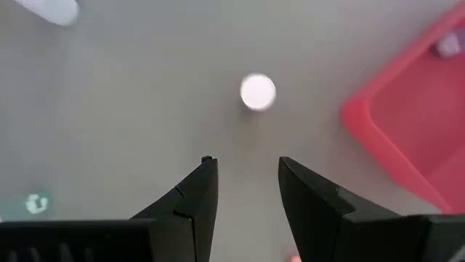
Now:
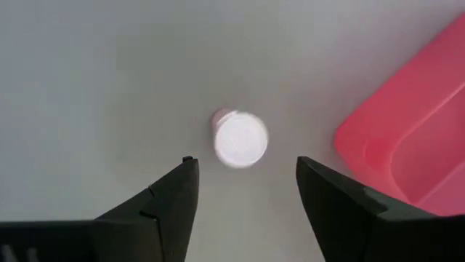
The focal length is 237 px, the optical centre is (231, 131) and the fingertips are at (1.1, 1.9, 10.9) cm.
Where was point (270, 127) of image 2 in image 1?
[288, 103]
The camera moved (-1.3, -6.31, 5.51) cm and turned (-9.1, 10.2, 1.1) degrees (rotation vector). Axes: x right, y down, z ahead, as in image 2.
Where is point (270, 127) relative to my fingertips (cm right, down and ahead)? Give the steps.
Same point in image 1: (288, 103)
Lens distortion: small
Corrected for the turn = (288, 103) rotated by (9.1, -10.2, -1.1) degrees = (245, 64)
Parallax in y = 64 − 127 = -63 px
Pixels from centre = 64 − 131 = -67 px
Depth = (focal length × move down − pixels from centre × move ahead) / parallax = (237 × (-6.31) − (-67) × 5.51) / (-63) = (-1495.47 − (-369.17)) / (-63) = -1126.3 / (-63) = 17.9 cm
Right of the camera = (x − centre x) × depth / focal length = (270 − 231) × 17.9 / 237 = 2.9 cm
Down from the camera = (y − centre y) × depth / focal length = (127 − 131) × 17.9 / 237 = -0.3 cm
Offset = (right, down, depth) − fingertips = (2.9, -0.3, 17.9) − (1.1, 1.9, 10.9) = (1.8, -2.2, 7.0) cm
Between the fingers? no
